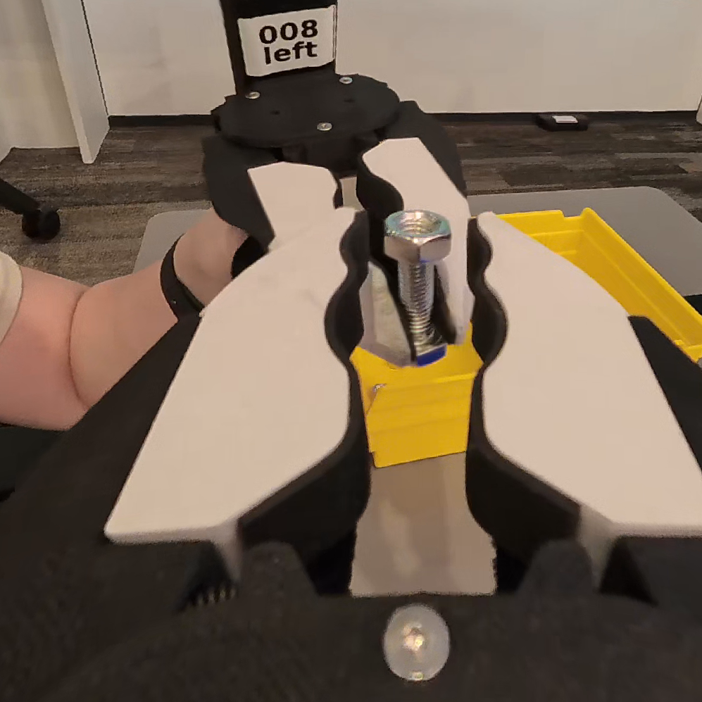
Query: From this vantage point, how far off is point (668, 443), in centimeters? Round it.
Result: 7
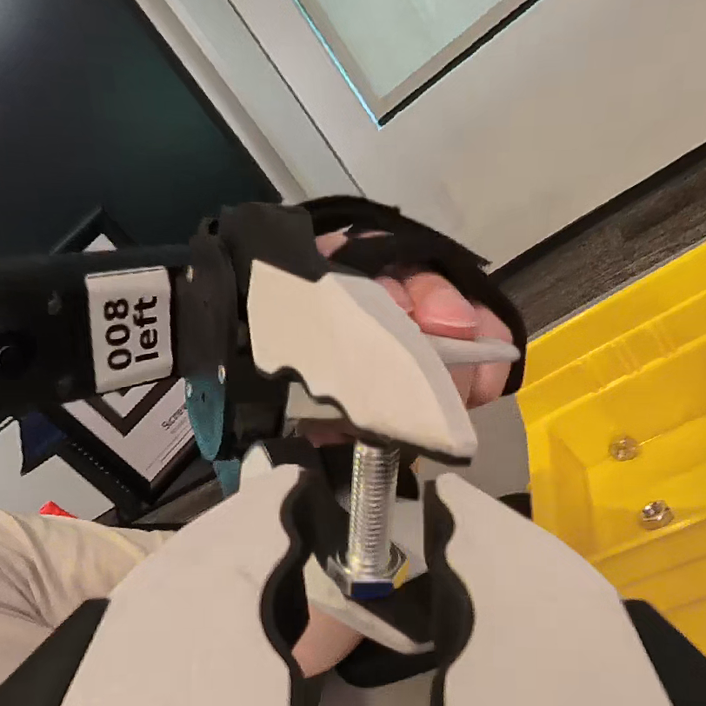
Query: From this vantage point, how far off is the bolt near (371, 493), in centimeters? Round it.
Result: 14
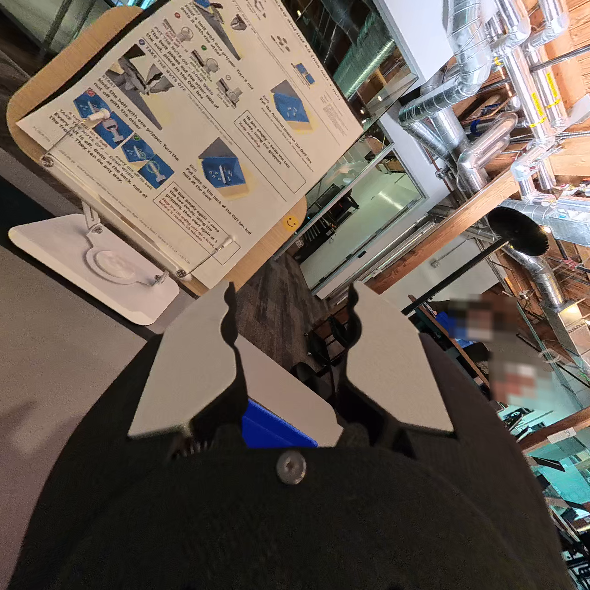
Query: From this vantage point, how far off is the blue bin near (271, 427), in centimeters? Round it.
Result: 37
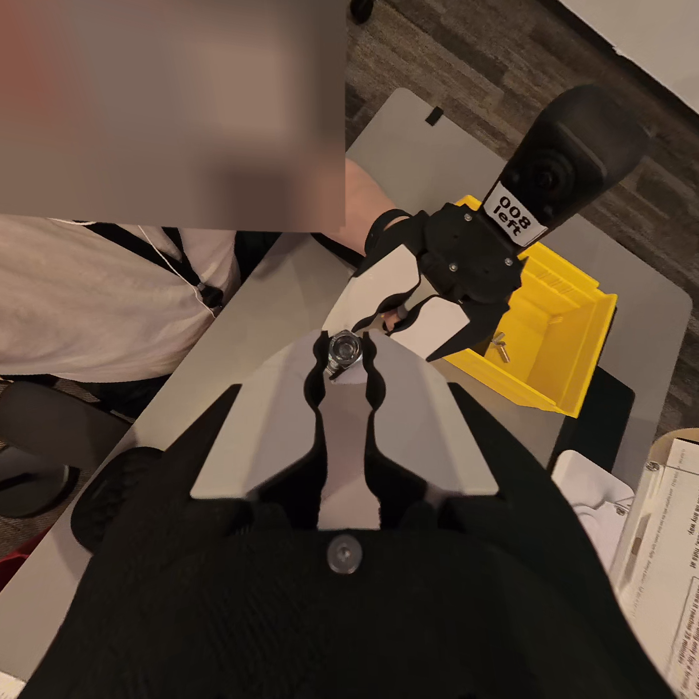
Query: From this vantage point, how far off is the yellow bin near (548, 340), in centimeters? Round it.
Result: 52
